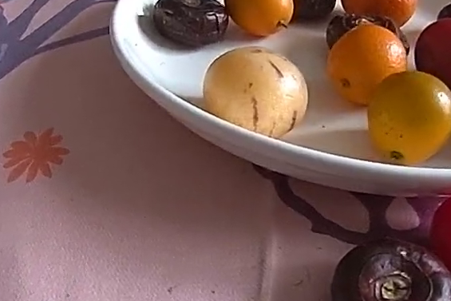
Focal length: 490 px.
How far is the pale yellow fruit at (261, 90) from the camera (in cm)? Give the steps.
True span ≈ 4.1 cm
Edge pixels: (207, 71), (306, 107)
Span in the image = √((306 - 207)² + (107 - 71)²) = 105 px
Distance = focal length · true span / span in the image = 490 · 4.1 / 105 = 19.1 cm
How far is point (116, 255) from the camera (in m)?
0.173
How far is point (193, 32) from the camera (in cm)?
24.6
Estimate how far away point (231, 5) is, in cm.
25.7
